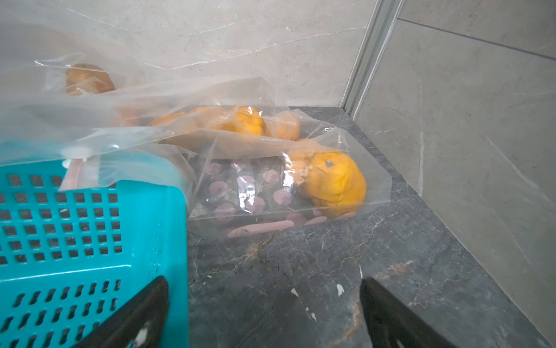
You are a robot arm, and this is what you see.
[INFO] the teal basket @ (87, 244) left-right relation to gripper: Left.
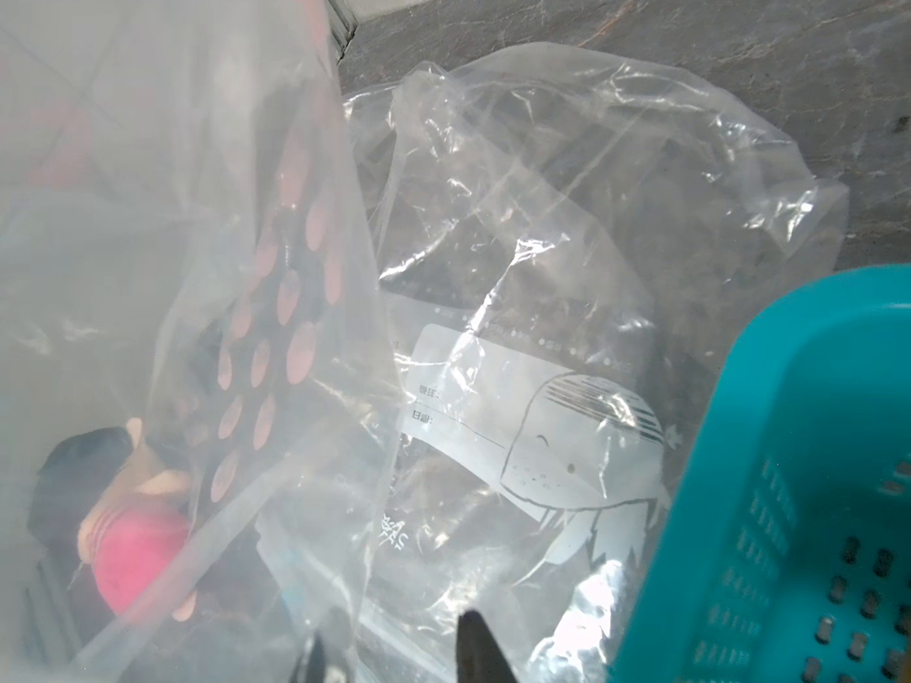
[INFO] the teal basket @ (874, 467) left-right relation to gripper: Right.
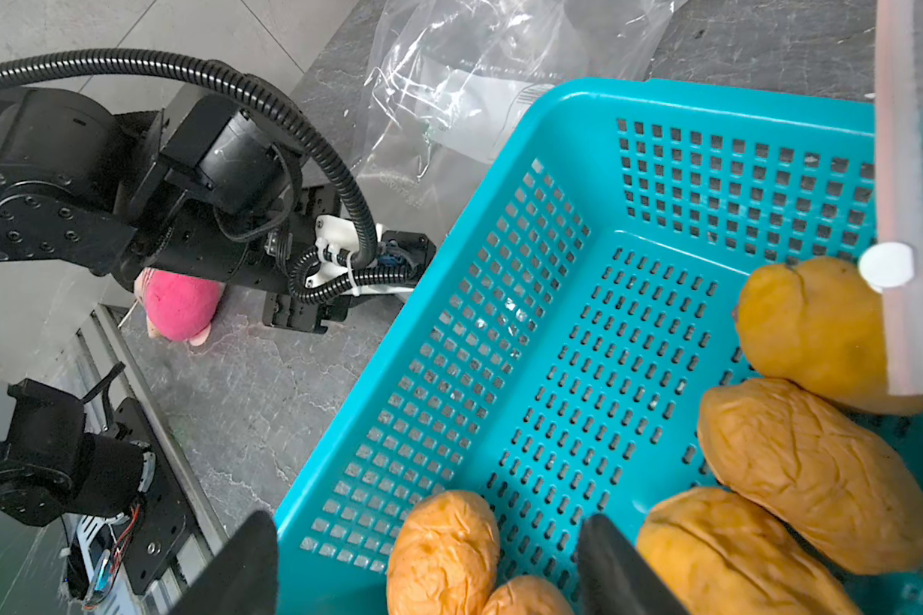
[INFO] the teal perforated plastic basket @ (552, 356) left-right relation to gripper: Right.
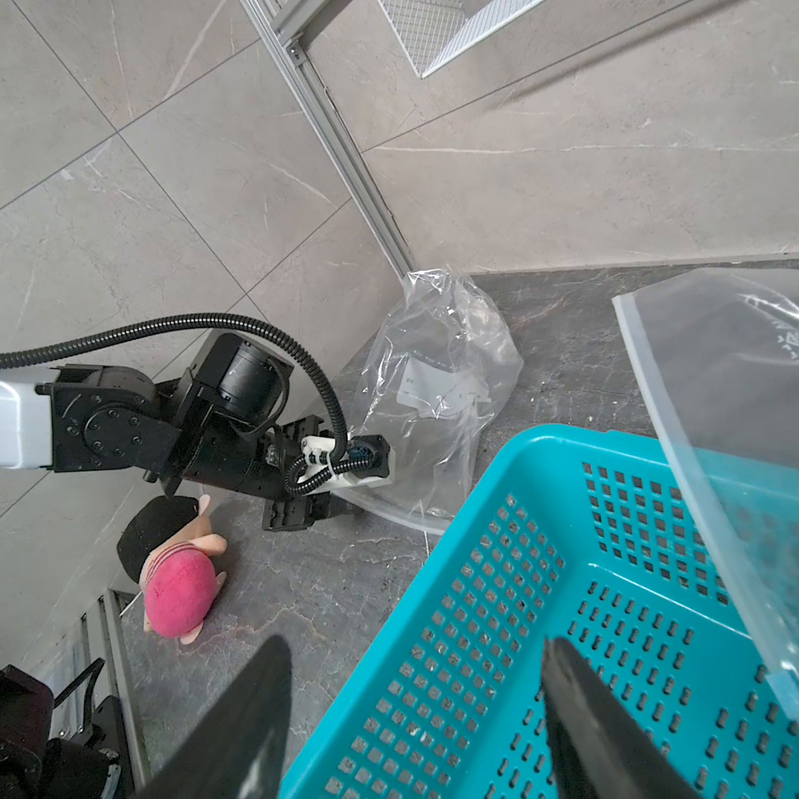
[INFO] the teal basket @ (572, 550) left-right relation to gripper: Right.
